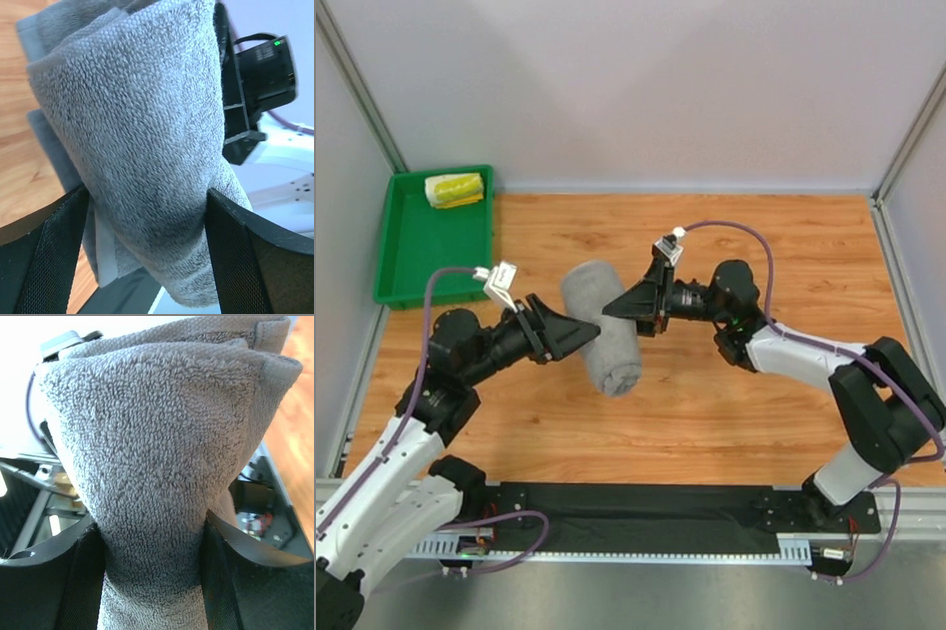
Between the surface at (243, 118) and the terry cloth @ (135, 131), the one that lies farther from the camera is the surface at (243, 118).
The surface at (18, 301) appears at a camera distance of 7.0 cm.
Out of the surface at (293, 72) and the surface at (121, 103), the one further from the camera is the surface at (293, 72).
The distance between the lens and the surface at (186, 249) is 13.1 cm.
